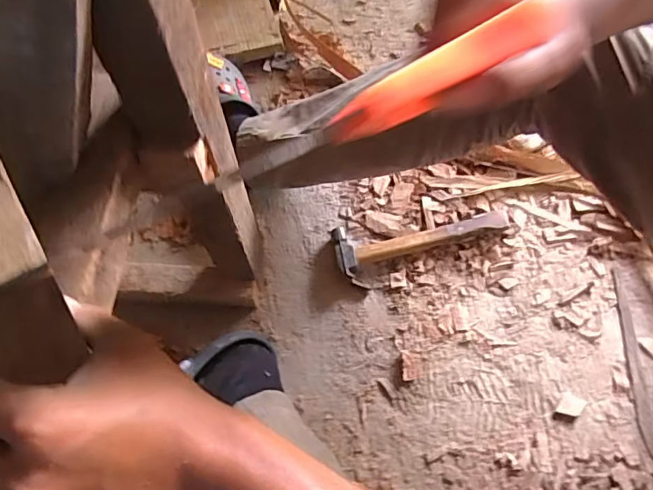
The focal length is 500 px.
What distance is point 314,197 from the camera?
2.483ft

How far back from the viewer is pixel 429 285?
2.285 feet

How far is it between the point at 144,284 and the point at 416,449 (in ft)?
1.280

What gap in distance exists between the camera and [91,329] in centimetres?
25.5

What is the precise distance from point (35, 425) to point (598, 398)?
0.640 meters

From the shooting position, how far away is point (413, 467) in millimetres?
614

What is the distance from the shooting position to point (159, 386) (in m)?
0.237

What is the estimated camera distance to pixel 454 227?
70.6cm

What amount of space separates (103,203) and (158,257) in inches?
15.82

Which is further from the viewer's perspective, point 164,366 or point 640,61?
point 640,61

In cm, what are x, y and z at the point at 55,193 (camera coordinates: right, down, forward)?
(-18.1, -3.5, 32.1)

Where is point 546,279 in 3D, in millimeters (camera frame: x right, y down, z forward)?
(299, 43, 703)

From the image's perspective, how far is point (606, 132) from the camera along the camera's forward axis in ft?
1.475

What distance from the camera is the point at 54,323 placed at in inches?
9.05

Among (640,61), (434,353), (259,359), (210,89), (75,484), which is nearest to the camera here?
(75,484)

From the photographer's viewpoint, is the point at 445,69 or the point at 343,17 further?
the point at 343,17

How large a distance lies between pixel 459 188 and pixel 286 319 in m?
0.317

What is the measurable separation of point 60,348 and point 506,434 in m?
0.551

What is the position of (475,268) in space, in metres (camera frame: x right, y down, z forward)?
(0.204, 0.029, 0.706)

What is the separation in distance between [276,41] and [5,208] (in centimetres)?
68.4

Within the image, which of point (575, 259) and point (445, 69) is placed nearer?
point (445, 69)

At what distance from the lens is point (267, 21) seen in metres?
0.827

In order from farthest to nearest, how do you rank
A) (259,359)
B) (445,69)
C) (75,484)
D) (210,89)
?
(259,359) → (210,89) → (445,69) → (75,484)
